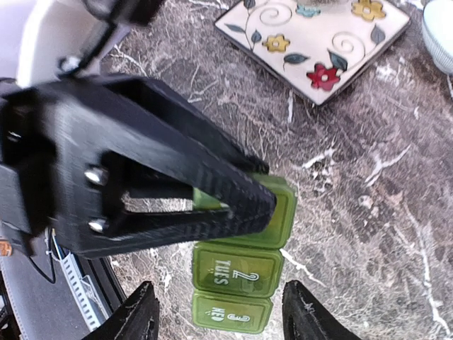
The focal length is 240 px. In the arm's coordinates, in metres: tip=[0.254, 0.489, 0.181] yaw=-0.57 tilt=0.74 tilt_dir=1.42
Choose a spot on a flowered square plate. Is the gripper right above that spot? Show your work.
Flowered square plate: pixel (315, 47)
Spot straight below the gripper: (229, 287)
Error right in the picture ≈ 0.070 m
Error up in the picture ≈ 0.235 m
Picture right, in the arm's axes = (cos(yaw), sin(yaw)) = (cos(-0.57), sin(-0.57)) = (0.842, -0.540)
Picture up, in the arm's axes = (-sin(yaw), cos(yaw)) = (0.540, 0.842)
Move = error right × picture right + error up × picture up = 0.070 × (0.842, -0.540) + 0.235 × (0.540, 0.842) = (0.186, 0.160) m
Goal = tip + move = (0.254, 0.489) + (0.186, 0.160) = (0.440, 0.649) m
Length of the move = √(0.186² + 0.160²) = 0.245 m
Lined up (within 0.02 m)? 0.245 ≥ 0.02, so no
